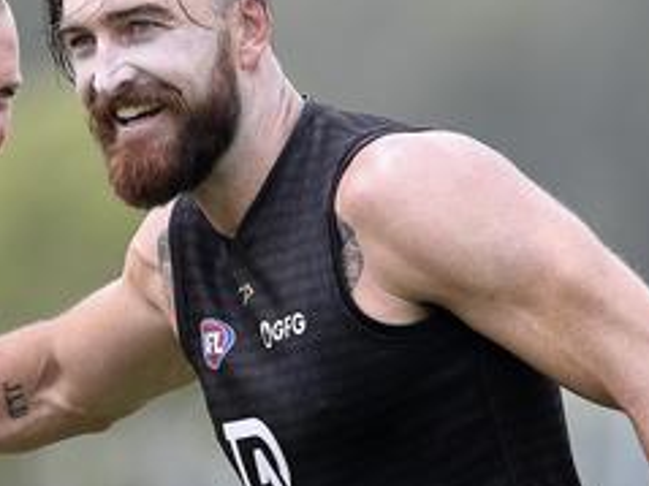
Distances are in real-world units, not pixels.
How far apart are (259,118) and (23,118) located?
4667 centimetres

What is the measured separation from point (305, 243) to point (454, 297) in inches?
21.9

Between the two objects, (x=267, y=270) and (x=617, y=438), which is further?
(x=617, y=438)

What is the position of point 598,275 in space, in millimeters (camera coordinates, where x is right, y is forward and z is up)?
(479, 12166, -57)

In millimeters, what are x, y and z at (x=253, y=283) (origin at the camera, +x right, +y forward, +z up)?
(-133, 13118, -77)

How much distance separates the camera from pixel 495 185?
12.4 meters

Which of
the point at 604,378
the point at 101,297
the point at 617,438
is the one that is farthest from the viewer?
the point at 617,438

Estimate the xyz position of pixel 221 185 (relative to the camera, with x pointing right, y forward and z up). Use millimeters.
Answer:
(-197, 13298, 109)

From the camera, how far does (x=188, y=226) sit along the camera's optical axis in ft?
44.8

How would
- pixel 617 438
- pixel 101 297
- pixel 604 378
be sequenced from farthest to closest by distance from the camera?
1. pixel 617 438
2. pixel 101 297
3. pixel 604 378

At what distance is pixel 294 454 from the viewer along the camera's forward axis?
1293 cm

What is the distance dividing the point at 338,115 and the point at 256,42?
1.17ft

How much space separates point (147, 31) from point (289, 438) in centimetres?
90

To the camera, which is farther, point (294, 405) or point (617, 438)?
point (617, 438)

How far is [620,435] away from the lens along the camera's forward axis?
258 feet

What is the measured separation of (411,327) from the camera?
496 inches

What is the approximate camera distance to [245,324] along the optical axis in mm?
13117

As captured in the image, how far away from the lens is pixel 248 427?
1311 centimetres

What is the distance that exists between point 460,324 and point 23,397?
2.39 metres

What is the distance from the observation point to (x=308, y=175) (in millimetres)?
13052

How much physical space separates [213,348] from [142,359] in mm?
1242

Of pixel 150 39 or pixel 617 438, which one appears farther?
pixel 617 438

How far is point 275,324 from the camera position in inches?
510
